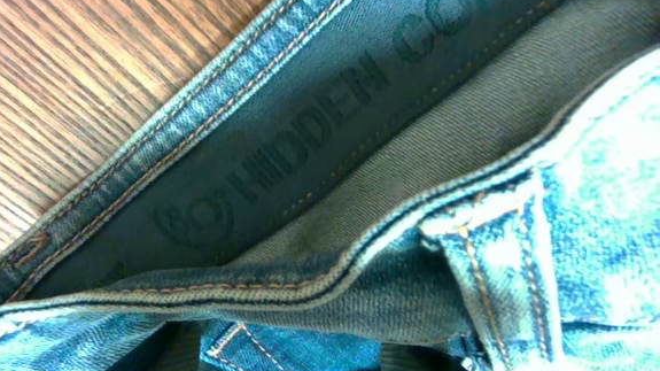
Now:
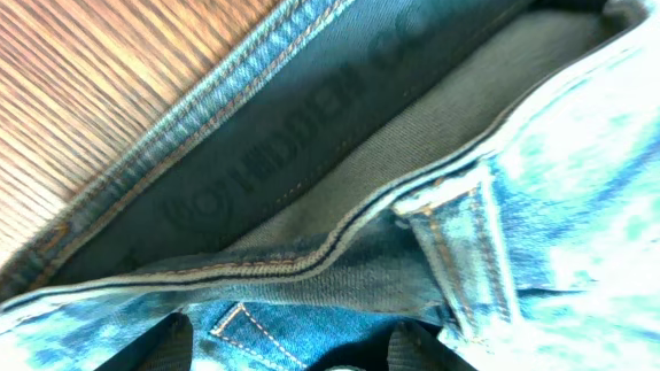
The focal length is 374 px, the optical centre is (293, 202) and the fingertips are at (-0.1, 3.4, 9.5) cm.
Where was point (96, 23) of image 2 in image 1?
[75, 7]
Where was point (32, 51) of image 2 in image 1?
[3, 39]
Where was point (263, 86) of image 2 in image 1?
[269, 80]
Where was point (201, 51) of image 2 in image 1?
[197, 39]
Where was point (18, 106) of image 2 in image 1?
out of view
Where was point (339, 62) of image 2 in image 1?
[357, 52]
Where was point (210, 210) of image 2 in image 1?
[207, 221]
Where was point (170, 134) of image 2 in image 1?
[160, 135]
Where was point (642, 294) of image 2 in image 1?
out of view
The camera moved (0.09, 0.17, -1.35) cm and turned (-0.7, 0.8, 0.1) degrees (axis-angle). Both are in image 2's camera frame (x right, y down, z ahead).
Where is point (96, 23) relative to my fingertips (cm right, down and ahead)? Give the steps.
In image 1: (75, 7)
Lens distortion: small
With the camera's turn undone = (75, 7) rotated by (0.7, -0.8, -0.1) degrees = (66, 0)
Disparity in x = 66 - 96 = -30 px
Pixels from centre = 66 - 293 = -227 px
Depth = (focal length * move right - pixels from centre * move ahead) / disparity = (374 * 0.09 - (-227) * (-1.35)) / (-30) = (33.66 - 306.45) / (-30) = -272.79 / (-30) = 9.1 cm
Right of the camera = (x - centre x) * depth / focal length = (96 - 293) * 9.1 / 374 = -4.8 cm
Down from the camera = (y - centre y) * depth / focal length = (23 - 202) * 9.1 / 374 = -4.4 cm
Offset = (right, down, depth) - fingertips = (-4.8, -4.4, 9.1) - (-0.1, 3.4, 9.5) = (-4.7, -7.8, -0.4) cm
Is that point where the fingertips would close? no
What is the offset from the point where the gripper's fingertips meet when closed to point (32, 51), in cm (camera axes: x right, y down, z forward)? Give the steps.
In image 1: (3, 39)
Lens distortion: small
With the camera's turn undone = (3, 39) rotated by (0.7, -0.8, -0.1) degrees = (-7, 32)
Disparity in x = -7 - 32 = -39 px
Pixels from centre = -7 - 293 = -300 px
Depth = (focal length * move right - pixels from centre * move ahead) / disparity = (374 * 0.09 - (-300) * (-1.35)) / (-39) = (33.66 - 405) / (-39) = -371.34 / (-39) = 9.5 cm
Right of the camera = (x - centre x) * depth / focal length = (32 - 293) * 9.5 / 374 = -6.6 cm
Down from the camera = (y - centre y) * depth / focal length = (51 - 202) * 9.5 / 374 = -3.8 cm
Offset = (right, down, depth) - fingertips = (-6.6, -3.8, 9.5) - (-0.1, 3.4, 9.5) = (-6.5, -7.2, 0.0) cm
Is that point where the fingertips would close? no
